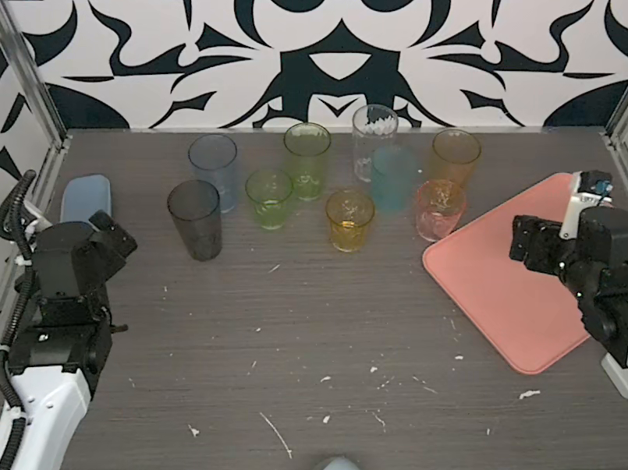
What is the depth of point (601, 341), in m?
0.618
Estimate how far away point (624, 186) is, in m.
1.188
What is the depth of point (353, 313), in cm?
98.4
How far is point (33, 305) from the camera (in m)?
0.601
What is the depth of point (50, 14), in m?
1.065
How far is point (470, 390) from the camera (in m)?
0.896
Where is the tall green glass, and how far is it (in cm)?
(306, 144), 103.9 cm
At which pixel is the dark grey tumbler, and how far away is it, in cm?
(194, 204), 95.4 cm
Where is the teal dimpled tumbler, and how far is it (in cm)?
(395, 174), 106.9 cm
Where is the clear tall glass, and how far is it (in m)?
(376, 128), 1.137 m
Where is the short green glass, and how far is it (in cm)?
(262, 186), 105.2 cm
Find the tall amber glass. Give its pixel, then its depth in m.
(455, 153), 1.023 m
